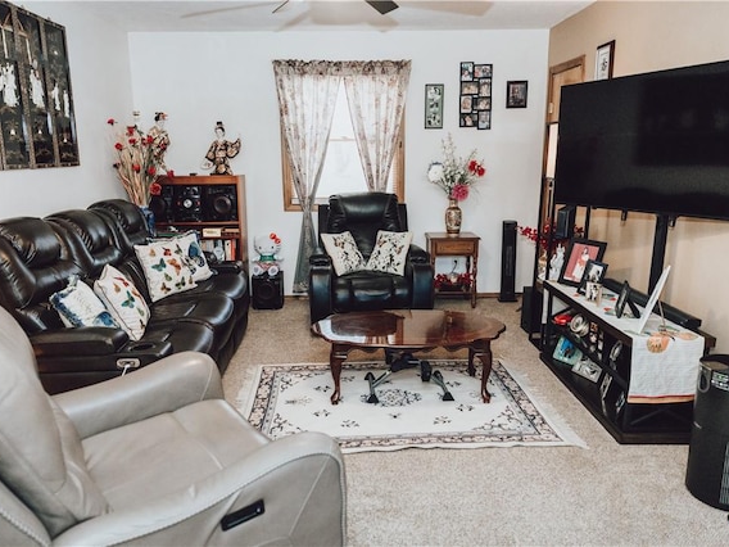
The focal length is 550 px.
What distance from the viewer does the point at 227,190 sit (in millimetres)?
5058

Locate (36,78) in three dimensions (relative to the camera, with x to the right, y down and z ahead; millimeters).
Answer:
(-2051, -1215, 3363)

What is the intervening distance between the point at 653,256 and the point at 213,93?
13.2ft

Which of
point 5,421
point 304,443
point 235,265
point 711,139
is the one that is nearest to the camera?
point 5,421

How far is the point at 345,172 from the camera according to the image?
5.47 m

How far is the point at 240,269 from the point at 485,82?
9.59ft

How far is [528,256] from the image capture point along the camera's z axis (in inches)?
221

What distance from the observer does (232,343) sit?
152 inches

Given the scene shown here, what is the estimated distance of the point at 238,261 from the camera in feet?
16.1

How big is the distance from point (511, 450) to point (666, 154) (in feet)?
5.64

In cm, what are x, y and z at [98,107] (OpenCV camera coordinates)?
(-214, -134, 434)

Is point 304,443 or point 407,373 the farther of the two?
point 407,373

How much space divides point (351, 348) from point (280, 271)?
7.71 ft

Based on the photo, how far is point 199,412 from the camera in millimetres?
1956

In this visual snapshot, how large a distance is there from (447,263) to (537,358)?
1.85 metres

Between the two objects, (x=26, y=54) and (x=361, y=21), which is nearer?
(x=26, y=54)

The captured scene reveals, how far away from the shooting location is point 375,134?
525 centimetres

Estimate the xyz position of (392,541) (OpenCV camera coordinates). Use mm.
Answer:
(102, 995, 2035)

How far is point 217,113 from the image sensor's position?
5.20m

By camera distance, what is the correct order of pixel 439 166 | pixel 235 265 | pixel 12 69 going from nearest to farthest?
pixel 12 69 < pixel 235 265 < pixel 439 166

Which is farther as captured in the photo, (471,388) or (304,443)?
(471,388)

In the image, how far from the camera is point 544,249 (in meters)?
4.68

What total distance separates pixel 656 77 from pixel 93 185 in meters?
3.92
